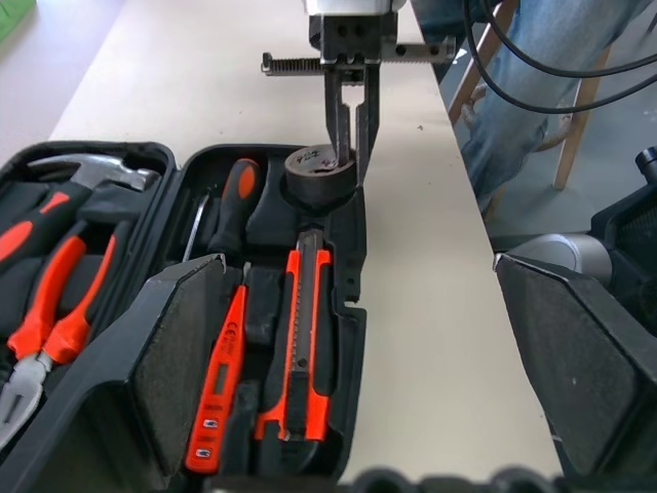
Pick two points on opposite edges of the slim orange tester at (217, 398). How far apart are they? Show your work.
Actual size ~ 10.2 cm
Edges: (200, 472), (244, 284)
Apparent size = sqrt((244 - 200)**2 + (472 - 284)**2) = 193 px
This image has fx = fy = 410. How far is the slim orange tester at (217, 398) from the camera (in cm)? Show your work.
Depth = focal length * actual size / apparent size = 410 * 10.2 / 193 = 21.7 cm
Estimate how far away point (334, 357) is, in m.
0.225
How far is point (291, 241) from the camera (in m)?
0.270
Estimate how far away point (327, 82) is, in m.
0.259
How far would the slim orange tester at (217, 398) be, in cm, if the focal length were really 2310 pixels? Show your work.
Depth = focal length * actual size / apparent size = 2310 * 10.2 / 193 = 122.1 cm
